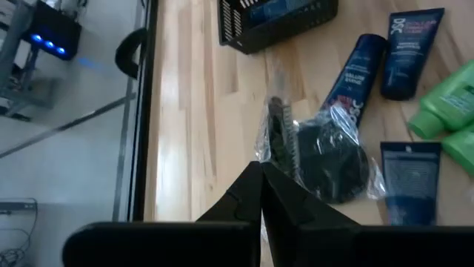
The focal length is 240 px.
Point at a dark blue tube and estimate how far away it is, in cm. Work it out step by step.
Location: (349, 93)
Edges: (344, 106), (380, 36)
Apparent size = √((380 - 344)² + (106 - 36)²) = 79 px
Actual size ≈ 7.8 cm
Distance = focal length · actual size / apparent size = 240 · 7.8 / 79 = 23.7 cm
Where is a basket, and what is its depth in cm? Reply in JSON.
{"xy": [249, 37], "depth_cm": 30.8}
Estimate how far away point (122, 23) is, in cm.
261.1
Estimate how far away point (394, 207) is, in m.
0.194
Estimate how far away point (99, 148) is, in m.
2.100
